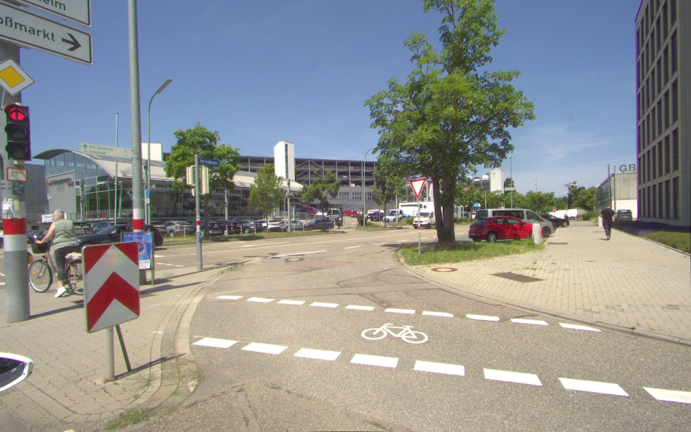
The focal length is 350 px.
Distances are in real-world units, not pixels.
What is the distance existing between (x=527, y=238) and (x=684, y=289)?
12.7m

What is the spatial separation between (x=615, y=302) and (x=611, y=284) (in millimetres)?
1633

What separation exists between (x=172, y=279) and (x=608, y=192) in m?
78.0

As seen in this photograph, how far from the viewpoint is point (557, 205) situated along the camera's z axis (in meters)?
68.8

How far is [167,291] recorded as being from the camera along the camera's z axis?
783 centimetres

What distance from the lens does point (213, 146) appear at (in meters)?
25.7

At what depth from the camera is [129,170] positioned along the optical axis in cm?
4116

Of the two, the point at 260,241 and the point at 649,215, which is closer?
the point at 260,241

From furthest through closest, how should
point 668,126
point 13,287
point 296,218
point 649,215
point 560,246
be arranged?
point 296,218 > point 649,215 > point 668,126 > point 560,246 > point 13,287

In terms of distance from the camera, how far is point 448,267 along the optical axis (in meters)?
11.1

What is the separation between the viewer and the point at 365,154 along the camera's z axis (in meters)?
40.6

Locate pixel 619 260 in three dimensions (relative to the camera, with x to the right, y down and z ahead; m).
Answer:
(8.50, 1.13, 10.97)

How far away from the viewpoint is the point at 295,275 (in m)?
9.86

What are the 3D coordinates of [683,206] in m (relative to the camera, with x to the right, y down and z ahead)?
(23.96, -1.08, 25.04)

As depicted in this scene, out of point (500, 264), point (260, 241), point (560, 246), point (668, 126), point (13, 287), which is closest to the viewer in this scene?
point (13, 287)

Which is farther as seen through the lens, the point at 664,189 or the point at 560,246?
the point at 664,189

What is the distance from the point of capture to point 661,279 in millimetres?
8101

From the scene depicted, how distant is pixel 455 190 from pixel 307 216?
38396 mm

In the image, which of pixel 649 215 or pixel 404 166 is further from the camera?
pixel 649 215

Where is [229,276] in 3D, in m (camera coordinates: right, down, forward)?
(-3.22, 1.43, 9.77)

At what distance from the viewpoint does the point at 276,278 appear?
934cm

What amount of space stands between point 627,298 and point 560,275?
240 centimetres

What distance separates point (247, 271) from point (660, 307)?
31.3 ft
